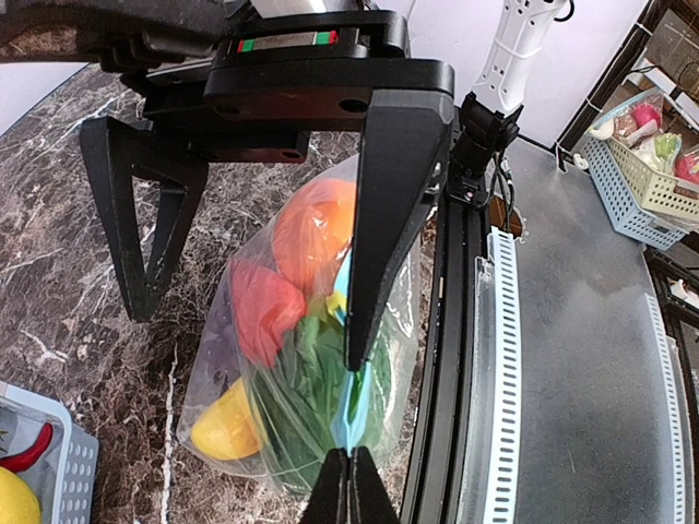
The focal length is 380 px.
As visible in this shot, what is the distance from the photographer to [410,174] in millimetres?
88

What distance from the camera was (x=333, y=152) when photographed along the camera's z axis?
532 millimetres

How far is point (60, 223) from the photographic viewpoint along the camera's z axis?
0.36 meters

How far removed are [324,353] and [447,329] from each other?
0.29m

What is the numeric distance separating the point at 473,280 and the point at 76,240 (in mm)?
482

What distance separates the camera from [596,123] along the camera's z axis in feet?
2.07

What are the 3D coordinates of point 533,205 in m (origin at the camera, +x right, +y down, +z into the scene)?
(0.334, -0.100, 0.585)

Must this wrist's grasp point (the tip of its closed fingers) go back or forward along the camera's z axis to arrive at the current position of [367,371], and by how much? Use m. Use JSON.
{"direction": "forward", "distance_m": 0.024}

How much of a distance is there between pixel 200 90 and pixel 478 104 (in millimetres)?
450

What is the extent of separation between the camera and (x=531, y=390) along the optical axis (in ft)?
1.25

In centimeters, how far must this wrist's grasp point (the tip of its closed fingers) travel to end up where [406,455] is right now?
26.4

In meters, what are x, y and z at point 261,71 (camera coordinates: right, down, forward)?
(-0.022, -0.052, 0.092)

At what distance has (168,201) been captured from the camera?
6.05 inches

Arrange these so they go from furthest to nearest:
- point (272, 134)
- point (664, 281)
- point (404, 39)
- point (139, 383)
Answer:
point (664, 281)
point (139, 383)
point (272, 134)
point (404, 39)

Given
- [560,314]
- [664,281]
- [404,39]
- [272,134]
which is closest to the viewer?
[404,39]

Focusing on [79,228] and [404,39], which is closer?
[404,39]

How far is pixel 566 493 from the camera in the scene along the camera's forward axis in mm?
314

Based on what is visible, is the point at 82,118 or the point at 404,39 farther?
the point at 82,118

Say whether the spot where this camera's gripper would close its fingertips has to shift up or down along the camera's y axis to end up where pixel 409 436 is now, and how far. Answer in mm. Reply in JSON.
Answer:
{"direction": "down", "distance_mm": 110}

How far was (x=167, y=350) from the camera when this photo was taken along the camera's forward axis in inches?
12.65

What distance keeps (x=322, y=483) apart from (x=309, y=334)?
0.287 ft

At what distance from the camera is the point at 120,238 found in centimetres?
11.7

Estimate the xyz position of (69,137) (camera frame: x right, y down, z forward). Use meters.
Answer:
(-0.408, -0.191, 0.440)

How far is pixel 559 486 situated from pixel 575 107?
70.9 centimetres

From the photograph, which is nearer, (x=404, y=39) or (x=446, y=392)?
(x=404, y=39)

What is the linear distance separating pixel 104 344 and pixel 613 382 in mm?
627

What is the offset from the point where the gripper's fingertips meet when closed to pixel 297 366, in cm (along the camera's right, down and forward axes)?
(-2.1, -1.0, 6.5)
